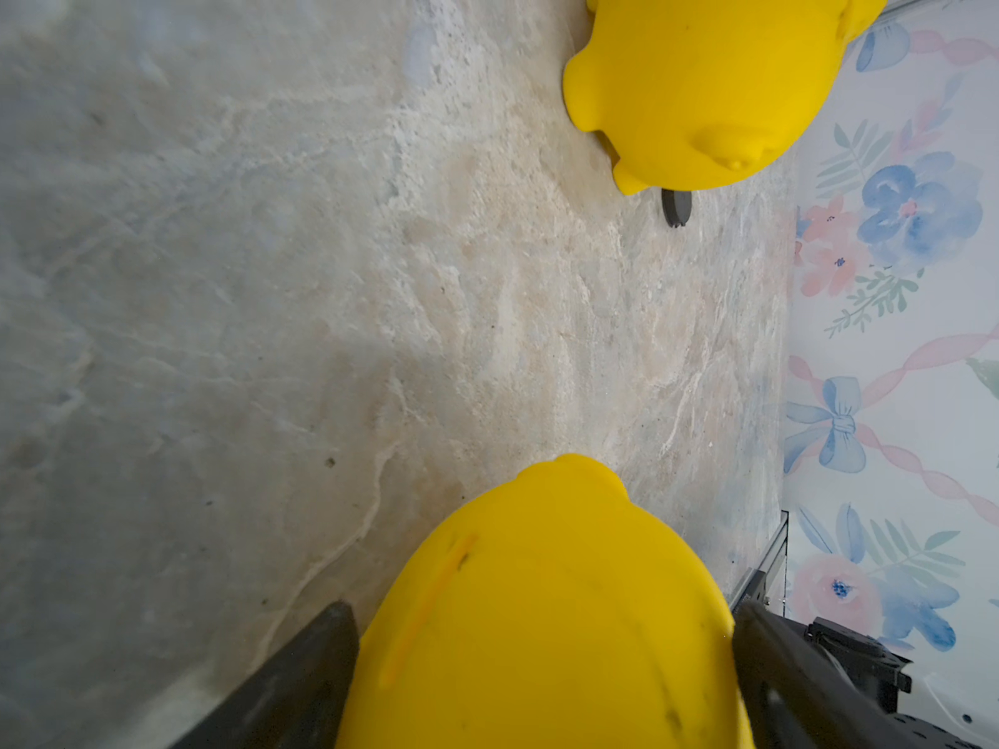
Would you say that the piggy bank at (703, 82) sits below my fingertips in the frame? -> No.
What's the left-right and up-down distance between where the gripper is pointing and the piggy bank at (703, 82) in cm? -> 5.6 centimeters right and 11.0 centimeters up.
